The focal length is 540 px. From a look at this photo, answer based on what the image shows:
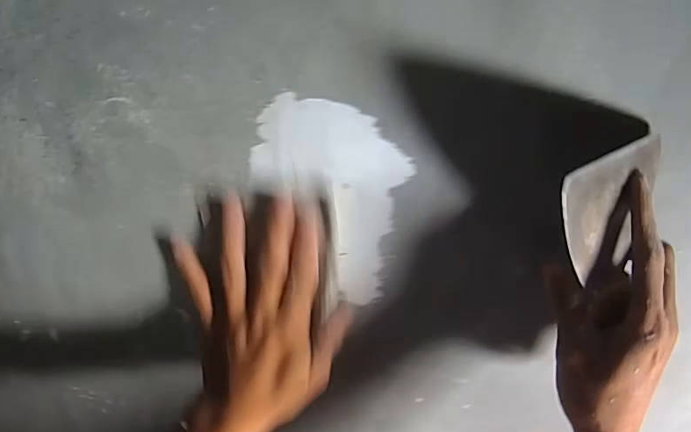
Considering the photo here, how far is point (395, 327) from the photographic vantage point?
0.371m

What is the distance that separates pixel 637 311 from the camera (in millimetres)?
255

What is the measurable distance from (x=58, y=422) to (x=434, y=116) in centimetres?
51.1

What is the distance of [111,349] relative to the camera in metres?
0.419

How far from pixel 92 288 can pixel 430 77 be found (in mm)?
294

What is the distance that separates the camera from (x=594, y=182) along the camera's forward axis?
246 mm

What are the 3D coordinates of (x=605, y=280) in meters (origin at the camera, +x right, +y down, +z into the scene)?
(0.148, 0.034, 0.279)

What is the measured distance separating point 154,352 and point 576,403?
1.051 ft

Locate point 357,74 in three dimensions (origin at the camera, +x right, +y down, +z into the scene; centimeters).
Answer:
(0.8, -7.6, 28.7)

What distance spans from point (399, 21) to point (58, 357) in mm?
413

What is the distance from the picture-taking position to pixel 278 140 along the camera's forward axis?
31.0 cm

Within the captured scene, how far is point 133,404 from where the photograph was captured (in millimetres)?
456

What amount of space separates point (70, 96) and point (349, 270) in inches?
8.38

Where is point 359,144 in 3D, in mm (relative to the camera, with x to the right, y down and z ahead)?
(9, -41, 306)

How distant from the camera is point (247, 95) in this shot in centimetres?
29.8

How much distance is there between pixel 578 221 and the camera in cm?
24.9

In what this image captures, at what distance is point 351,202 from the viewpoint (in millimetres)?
323
